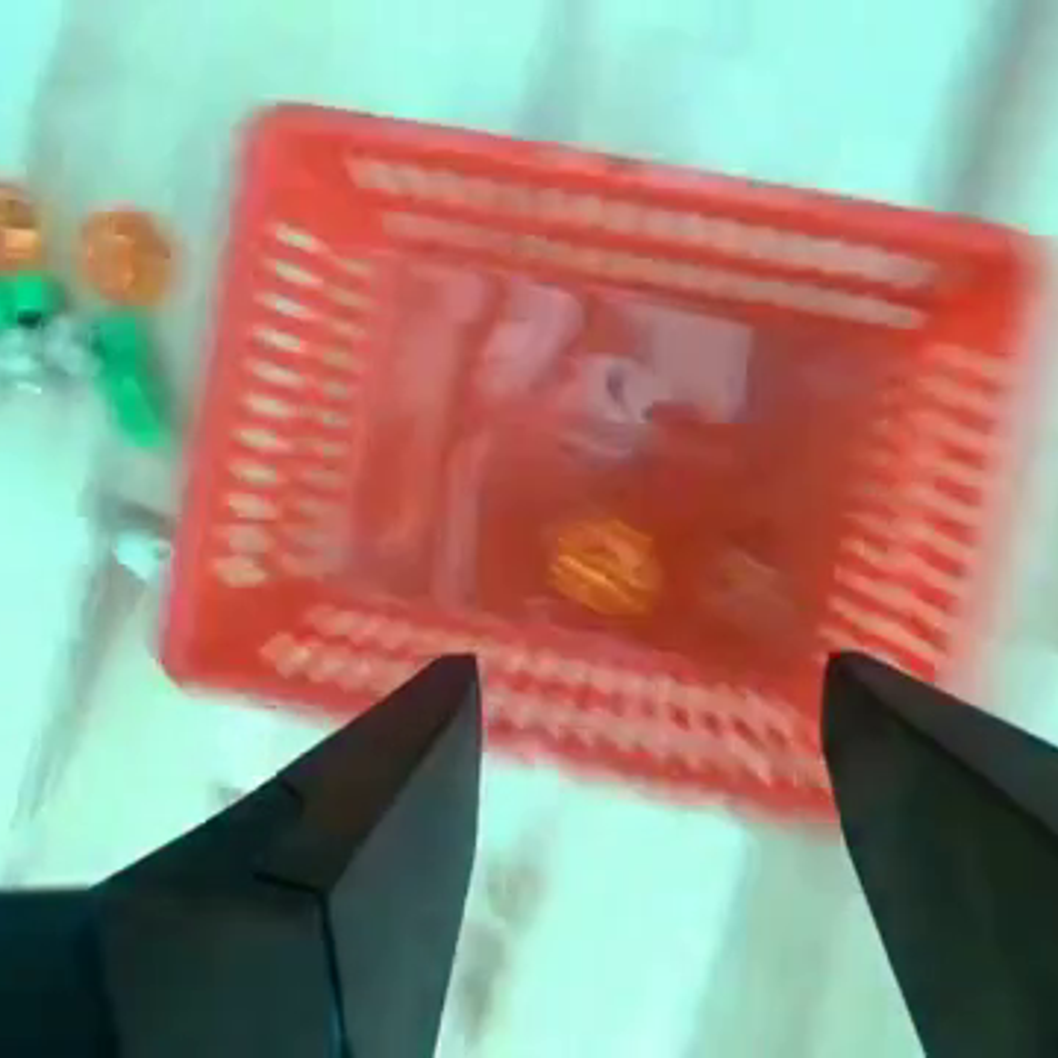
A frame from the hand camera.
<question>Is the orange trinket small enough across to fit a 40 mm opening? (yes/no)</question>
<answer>Yes.</answer>
